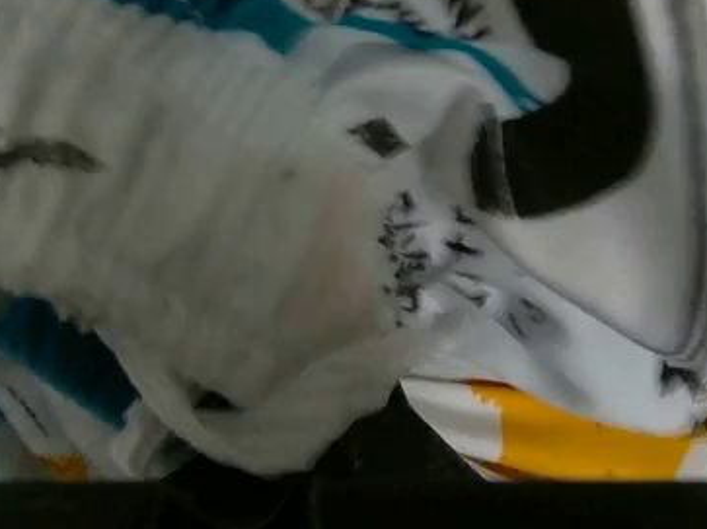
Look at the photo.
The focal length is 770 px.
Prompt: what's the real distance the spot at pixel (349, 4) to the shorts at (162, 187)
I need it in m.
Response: about 0.028 meters

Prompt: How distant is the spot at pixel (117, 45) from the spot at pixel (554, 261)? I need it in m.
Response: about 0.051 meters

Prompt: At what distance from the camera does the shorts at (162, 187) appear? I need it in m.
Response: about 0.084 meters

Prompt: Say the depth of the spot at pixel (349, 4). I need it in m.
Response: about 0.075 meters

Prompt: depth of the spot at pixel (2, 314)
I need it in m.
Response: about 0.092 meters

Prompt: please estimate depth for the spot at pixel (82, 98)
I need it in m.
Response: about 0.080 meters

